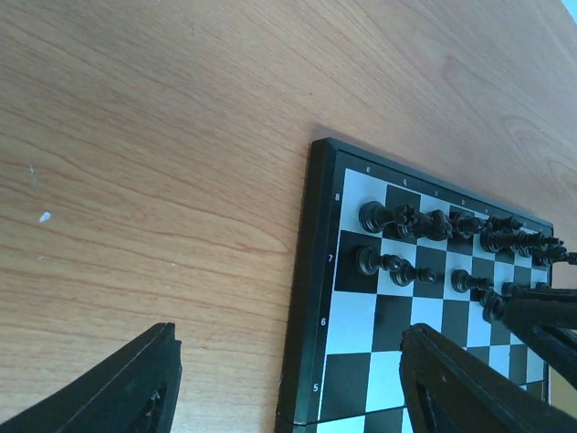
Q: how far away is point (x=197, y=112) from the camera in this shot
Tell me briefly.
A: From the lens, point (x=197, y=112) is about 163 mm away.
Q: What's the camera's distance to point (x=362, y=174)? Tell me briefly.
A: Seen from the camera, point (x=362, y=174) lies at a depth of 196 mm.
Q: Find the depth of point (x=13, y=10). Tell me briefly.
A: The camera is separated from point (x=13, y=10) by 126 mm.
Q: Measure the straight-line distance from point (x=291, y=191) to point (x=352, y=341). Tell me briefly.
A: The 3D distance between point (x=291, y=191) and point (x=352, y=341) comes to 85 mm.
